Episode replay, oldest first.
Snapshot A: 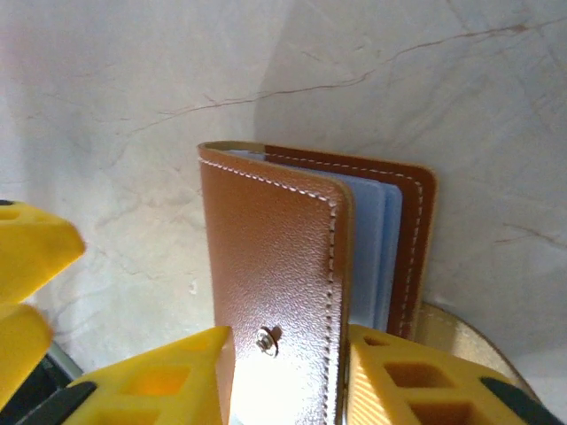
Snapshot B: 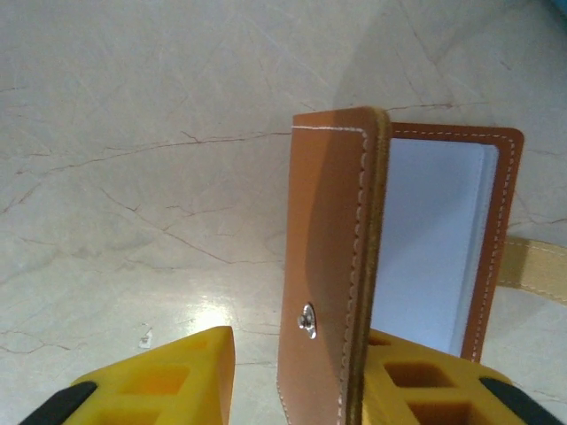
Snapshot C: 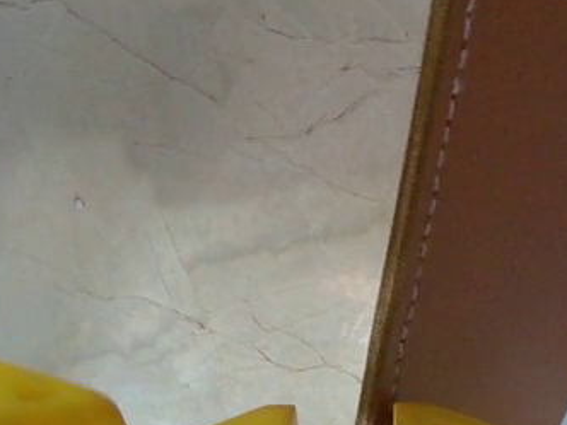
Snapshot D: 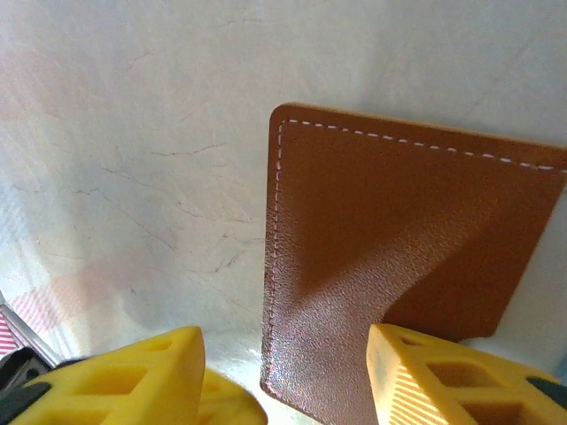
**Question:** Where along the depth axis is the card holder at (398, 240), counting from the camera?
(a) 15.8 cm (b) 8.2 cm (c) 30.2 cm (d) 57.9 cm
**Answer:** b

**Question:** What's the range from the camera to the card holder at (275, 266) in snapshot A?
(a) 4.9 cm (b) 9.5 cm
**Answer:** b

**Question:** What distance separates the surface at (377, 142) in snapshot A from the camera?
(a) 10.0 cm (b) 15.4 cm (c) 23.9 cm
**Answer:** a

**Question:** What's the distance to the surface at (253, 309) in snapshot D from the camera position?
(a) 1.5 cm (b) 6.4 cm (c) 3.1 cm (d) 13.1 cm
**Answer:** d

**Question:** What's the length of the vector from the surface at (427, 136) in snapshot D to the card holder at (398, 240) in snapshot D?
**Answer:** 2.5 cm.

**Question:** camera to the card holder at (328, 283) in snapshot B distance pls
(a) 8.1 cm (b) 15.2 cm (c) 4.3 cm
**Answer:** a

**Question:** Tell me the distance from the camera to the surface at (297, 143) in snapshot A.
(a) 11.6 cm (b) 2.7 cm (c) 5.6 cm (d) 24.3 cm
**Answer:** a

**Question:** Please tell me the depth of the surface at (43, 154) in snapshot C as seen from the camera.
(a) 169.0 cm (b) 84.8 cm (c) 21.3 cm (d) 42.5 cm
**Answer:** c

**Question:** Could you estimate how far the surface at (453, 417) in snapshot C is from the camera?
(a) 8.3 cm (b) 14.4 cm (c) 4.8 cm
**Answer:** a

